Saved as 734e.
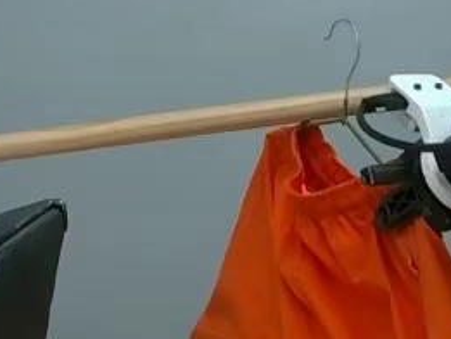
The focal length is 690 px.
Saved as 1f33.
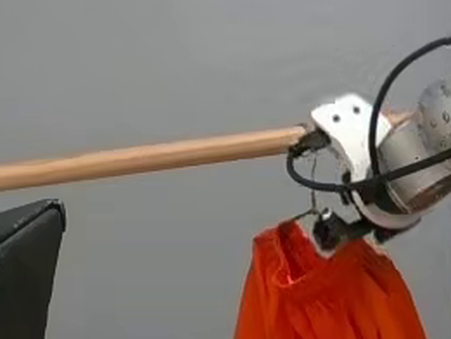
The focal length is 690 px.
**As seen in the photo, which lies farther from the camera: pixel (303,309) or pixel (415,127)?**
pixel (303,309)

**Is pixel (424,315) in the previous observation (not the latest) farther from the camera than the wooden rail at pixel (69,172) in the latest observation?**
no

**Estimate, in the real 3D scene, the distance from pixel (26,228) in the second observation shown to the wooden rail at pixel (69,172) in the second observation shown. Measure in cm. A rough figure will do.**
60 centimetres

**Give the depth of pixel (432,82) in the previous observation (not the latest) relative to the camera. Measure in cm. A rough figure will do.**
50 centimetres

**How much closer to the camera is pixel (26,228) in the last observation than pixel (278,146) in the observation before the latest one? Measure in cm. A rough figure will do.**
52 centimetres

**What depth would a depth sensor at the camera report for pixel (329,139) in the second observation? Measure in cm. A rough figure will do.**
53 centimetres

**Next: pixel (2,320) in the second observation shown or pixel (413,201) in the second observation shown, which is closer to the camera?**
pixel (2,320) in the second observation shown

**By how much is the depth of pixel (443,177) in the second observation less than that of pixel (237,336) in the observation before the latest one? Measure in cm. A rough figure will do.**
21 centimetres

